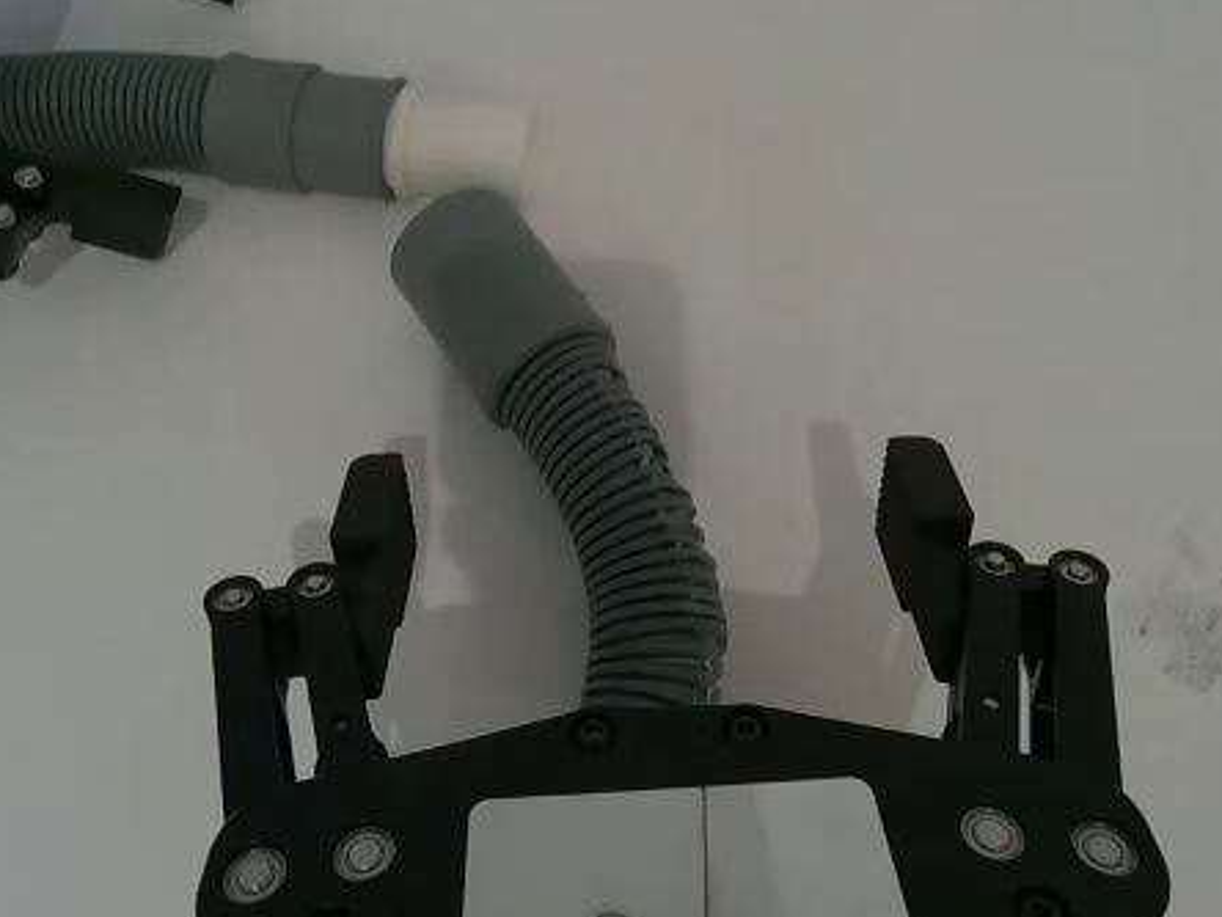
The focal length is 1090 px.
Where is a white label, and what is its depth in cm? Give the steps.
Location: (642, 882)
Opposite edges: (466, 903), (901, 903)
Size in pixels = 901 − 466 = 435 px
Real size ≈ 4.0 cm
Distance from the camera = focal length × real size ÷ size in pixels = 1090 × 4.0 ÷ 435 = 10.0 cm
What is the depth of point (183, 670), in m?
0.176
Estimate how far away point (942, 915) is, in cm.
9.7
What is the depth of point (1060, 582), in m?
0.147
